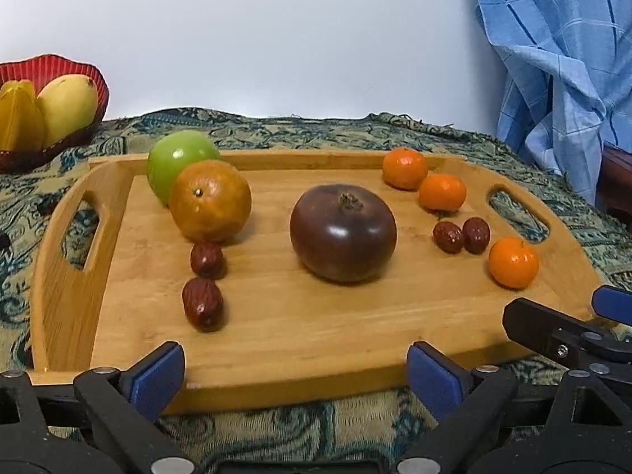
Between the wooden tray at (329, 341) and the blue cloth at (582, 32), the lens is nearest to the wooden tray.
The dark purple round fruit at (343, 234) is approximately six centimetres in width.
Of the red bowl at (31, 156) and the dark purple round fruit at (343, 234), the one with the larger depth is the red bowl.
